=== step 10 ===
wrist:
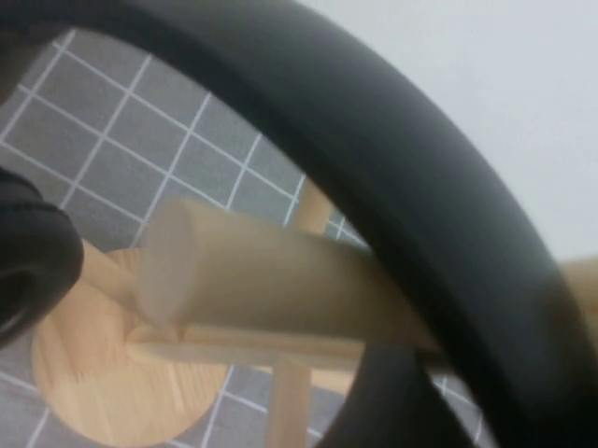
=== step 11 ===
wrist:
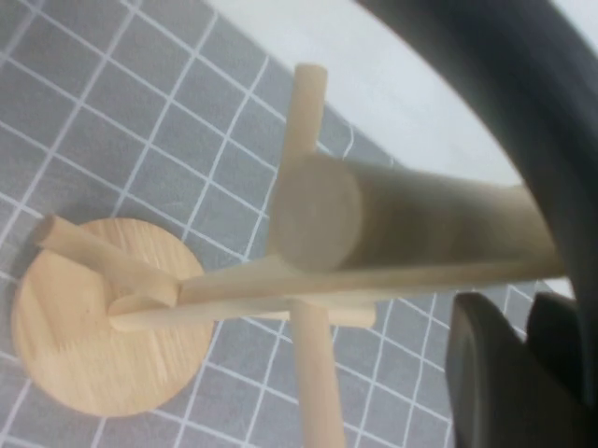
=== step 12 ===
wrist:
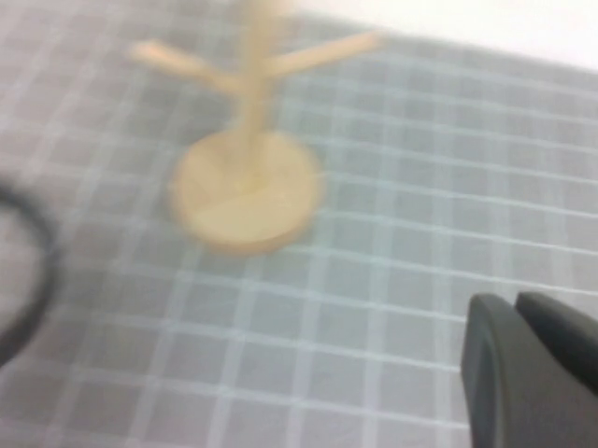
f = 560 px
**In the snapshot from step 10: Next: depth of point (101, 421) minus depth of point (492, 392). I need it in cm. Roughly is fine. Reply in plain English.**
Along the optical axis, point (101, 421) is offset behind point (492, 392) by 25 centimeters.

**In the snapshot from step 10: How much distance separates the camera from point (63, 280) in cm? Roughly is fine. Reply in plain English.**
The depth of point (63, 280) is 19 centimeters.

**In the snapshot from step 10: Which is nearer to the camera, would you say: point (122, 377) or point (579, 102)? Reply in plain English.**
Between point (122, 377) and point (579, 102), the one that comes first in depth is point (122, 377).

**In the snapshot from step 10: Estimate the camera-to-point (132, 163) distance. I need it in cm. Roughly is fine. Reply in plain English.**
Point (132, 163) appears at a camera distance of 39 centimeters.

